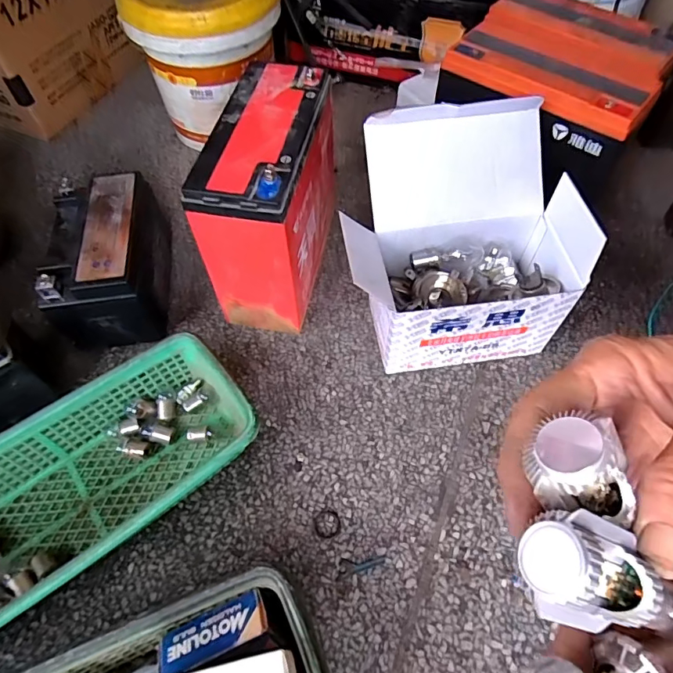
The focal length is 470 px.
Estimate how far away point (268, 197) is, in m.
0.410
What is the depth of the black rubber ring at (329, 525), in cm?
37.7
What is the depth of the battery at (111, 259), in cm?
46.2
